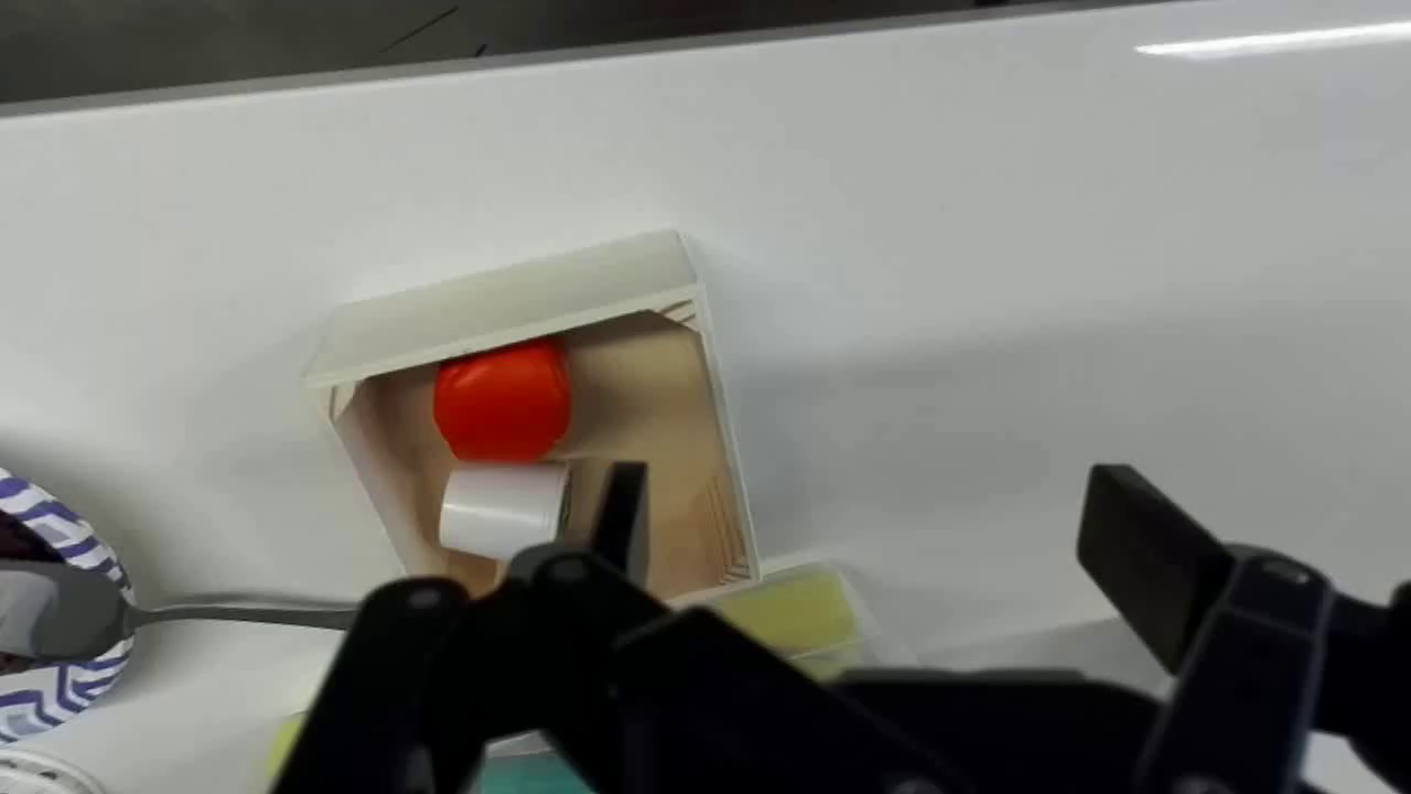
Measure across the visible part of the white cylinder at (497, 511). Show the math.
Actual span: about 4.7 cm
Edge pixels: (441, 511), (563, 511)
Apparent span = 563 - 441 = 122 px
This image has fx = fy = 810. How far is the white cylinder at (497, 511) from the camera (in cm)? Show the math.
Depth = focal length * actual span / apparent span = 810 * 4.7 / 122 = 31.2 cm
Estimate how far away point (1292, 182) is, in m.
0.343
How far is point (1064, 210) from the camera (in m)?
0.332
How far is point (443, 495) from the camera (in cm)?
32.9
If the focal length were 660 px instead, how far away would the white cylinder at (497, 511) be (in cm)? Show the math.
Depth = focal length * actual span / apparent span = 660 * 4.7 / 122 = 25.4 cm
